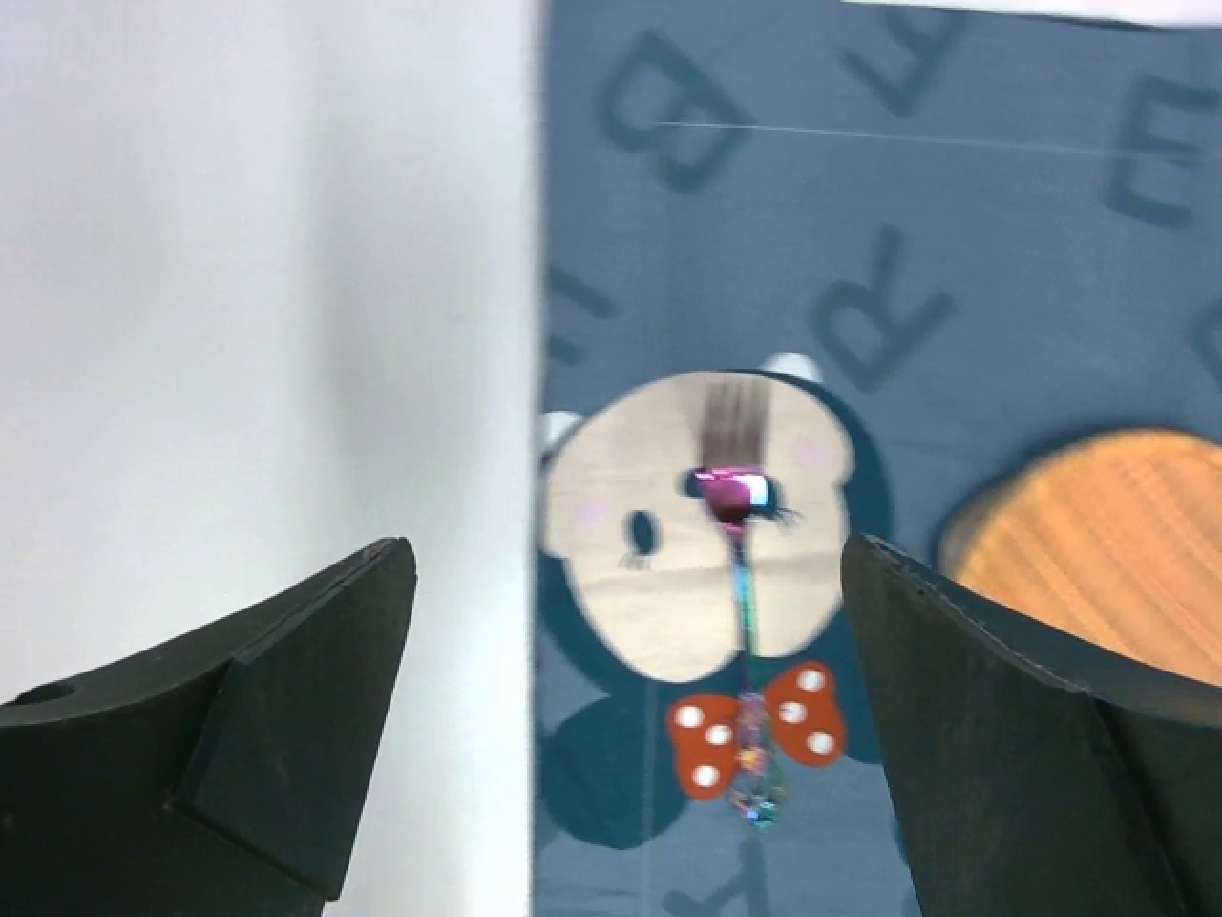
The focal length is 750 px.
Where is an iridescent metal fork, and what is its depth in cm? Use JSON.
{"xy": [736, 488], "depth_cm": 31.2}
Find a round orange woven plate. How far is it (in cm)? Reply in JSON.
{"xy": [1100, 545], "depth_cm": 32.8}
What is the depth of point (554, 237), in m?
0.292
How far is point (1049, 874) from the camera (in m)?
0.076
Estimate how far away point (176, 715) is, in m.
0.072
